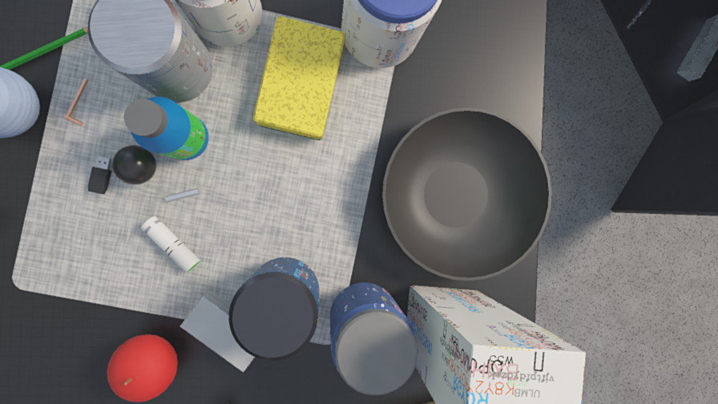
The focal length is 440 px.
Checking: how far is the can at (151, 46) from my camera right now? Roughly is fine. 354 mm
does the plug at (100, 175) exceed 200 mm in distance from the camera Yes
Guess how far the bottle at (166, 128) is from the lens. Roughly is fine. 372 mm
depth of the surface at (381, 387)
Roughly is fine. 354 mm
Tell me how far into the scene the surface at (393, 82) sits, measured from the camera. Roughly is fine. 482 mm
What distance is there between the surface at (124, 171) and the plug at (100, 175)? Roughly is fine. 46 mm
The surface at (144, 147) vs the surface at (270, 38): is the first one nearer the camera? Yes
